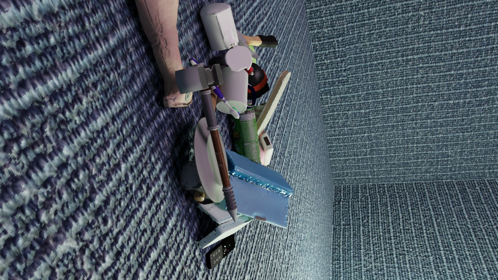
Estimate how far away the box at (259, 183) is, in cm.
90.3
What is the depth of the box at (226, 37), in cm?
87.7
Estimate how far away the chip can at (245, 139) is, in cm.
100.7
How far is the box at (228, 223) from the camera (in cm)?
84.3
